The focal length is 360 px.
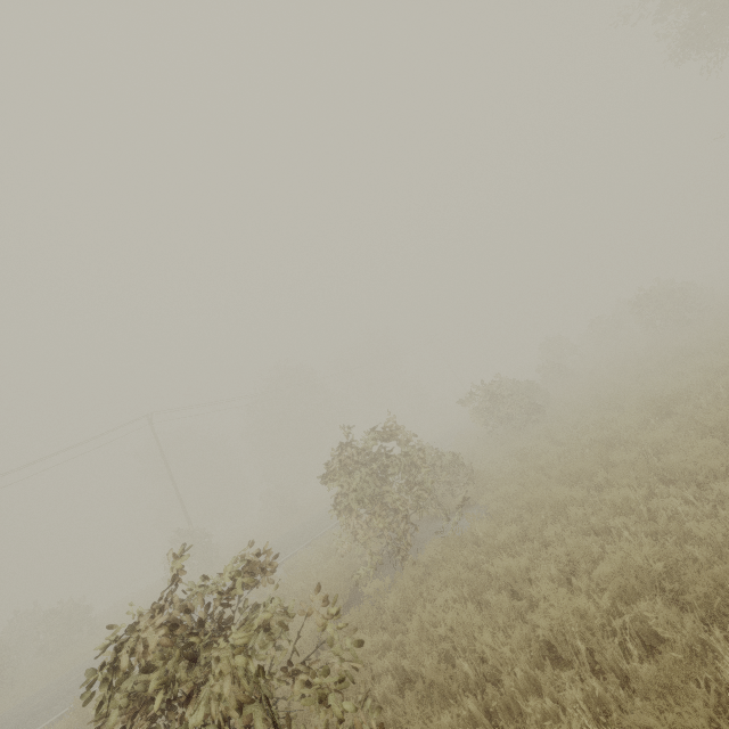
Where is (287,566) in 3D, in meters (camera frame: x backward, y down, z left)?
(-14.15, 7.85, 2.98)

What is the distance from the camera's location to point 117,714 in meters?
3.18

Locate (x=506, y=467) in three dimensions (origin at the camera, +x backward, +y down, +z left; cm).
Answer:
(-1173, 332, -457)

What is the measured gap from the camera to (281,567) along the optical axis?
50.5 feet

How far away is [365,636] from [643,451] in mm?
7076

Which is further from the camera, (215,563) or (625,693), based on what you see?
(215,563)

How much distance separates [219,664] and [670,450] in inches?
341

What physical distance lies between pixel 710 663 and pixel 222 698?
4.17 meters

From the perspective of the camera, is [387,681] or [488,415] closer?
[387,681]

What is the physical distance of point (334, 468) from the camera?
9.70m

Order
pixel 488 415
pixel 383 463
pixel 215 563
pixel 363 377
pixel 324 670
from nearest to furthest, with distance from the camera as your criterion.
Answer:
1. pixel 324 670
2. pixel 383 463
3. pixel 488 415
4. pixel 215 563
5. pixel 363 377

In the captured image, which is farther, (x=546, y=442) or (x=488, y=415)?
(x=488, y=415)

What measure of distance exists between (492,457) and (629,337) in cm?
2688

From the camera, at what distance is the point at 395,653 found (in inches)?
223

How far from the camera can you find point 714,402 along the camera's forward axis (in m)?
8.45

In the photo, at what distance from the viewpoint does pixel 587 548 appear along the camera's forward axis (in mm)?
5555

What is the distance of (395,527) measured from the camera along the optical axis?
9.48m

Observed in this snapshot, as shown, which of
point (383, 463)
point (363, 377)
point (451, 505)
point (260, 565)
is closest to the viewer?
point (260, 565)

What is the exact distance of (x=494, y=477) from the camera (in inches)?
462

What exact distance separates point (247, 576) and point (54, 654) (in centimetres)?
2657
